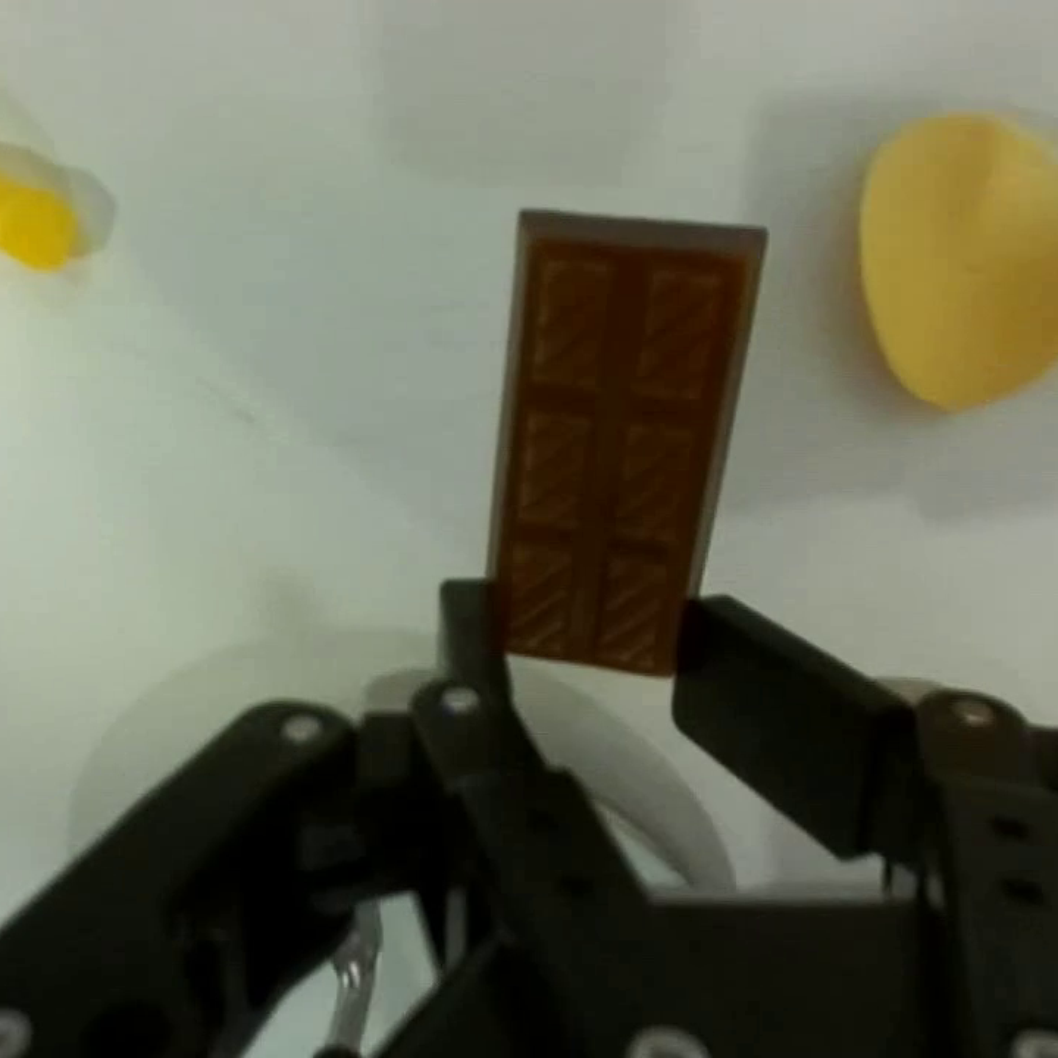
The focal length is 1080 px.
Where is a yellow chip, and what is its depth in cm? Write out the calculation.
Location: (980, 229)
Endpoints: (934, 118), (1023, 386)
Size in pixels = √((1023 − 934)² + (386 − 118)²) = 282 px
Physical size ≈ 5.0 cm
Distance = focal length × physical size ÷ size in pixels = 1080 × 5.0 ÷ 282 = 19.1 cm
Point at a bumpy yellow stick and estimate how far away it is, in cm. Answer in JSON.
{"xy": [8, 215], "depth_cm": 20.2}
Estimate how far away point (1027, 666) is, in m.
0.216
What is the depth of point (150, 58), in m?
0.197
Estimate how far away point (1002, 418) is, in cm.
19.8
